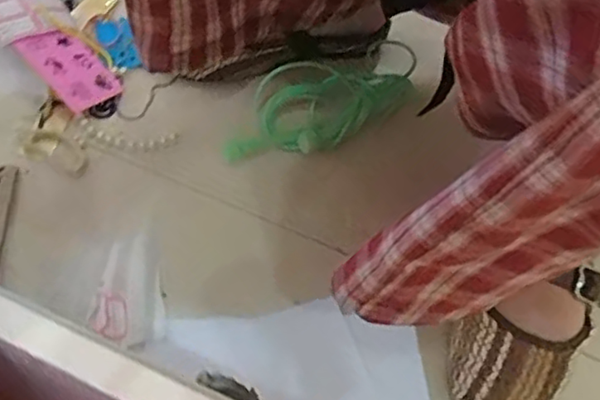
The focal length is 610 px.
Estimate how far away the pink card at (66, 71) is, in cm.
61.0
